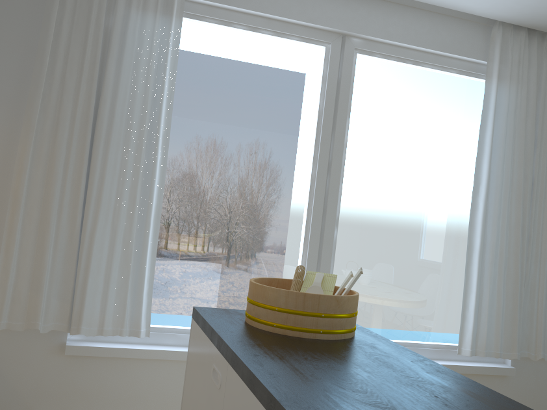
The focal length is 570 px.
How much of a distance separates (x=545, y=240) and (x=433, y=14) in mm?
1603

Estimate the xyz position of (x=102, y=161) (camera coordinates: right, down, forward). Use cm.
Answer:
(-88, -22, 291)

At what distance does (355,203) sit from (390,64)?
905mm

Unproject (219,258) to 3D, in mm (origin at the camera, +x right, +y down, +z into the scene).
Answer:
(-310, 303, 3292)

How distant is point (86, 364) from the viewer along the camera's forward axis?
2994mm

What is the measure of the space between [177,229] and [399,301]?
4.80 feet

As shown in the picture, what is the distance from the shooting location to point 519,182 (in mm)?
3669

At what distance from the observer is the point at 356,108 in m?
3.54

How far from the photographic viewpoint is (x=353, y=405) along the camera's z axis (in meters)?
1.19

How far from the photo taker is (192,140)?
3.24 m

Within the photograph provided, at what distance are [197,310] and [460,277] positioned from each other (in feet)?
7.41

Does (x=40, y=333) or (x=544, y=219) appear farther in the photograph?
(x=544, y=219)

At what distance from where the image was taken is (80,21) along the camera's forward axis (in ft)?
9.51

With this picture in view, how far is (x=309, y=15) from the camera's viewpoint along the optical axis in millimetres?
3336

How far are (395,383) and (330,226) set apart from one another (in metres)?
2.08

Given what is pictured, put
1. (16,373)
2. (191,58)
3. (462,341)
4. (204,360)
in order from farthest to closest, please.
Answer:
(462,341) > (191,58) > (16,373) > (204,360)

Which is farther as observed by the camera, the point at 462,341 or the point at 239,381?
the point at 462,341

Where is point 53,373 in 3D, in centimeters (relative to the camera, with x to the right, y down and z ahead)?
(-112, 86, 295)

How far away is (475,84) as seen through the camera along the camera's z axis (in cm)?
379

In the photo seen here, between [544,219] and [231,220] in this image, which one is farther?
[544,219]

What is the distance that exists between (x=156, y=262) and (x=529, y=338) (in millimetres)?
2376

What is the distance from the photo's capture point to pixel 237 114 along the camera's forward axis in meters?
3.31

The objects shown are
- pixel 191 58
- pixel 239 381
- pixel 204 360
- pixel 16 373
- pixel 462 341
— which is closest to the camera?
pixel 239 381
